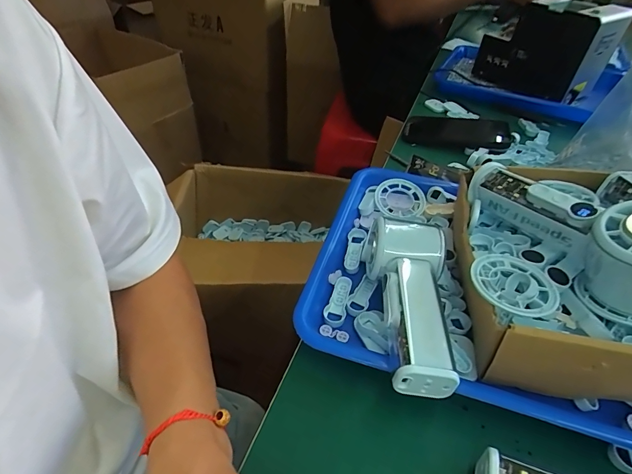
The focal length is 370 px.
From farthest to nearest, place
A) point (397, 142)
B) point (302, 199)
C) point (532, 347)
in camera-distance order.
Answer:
point (302, 199) > point (397, 142) > point (532, 347)

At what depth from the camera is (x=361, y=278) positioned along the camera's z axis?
352 mm

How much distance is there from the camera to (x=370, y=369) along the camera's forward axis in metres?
0.27

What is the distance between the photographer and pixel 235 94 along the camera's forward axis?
1422mm

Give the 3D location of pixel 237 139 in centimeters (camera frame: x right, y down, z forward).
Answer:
(-33.1, -41.2, 152.9)

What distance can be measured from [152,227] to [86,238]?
0.09 m

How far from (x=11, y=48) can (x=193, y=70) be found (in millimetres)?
1405

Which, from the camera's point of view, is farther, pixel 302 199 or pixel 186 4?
pixel 186 4

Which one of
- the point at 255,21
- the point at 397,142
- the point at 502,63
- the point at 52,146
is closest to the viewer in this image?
the point at 52,146

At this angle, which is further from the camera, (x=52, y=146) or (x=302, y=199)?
(x=302, y=199)

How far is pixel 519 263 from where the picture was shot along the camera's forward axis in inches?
10.99

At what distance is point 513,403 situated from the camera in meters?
0.25

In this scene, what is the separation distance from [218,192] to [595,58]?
0.77 m

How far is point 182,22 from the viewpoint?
1282mm

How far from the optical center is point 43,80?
177mm

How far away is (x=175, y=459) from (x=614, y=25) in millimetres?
750

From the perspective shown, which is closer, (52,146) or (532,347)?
(52,146)

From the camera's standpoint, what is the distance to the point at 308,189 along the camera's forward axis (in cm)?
86.0

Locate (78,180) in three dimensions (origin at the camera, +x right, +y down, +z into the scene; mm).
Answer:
(-131, -31, 201)

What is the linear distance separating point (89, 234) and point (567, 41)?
2.496ft

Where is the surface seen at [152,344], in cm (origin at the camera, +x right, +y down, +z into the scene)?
(-11.7, 7.6, 26.3)

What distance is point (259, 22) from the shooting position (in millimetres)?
1209

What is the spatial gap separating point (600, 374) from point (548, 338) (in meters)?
0.04
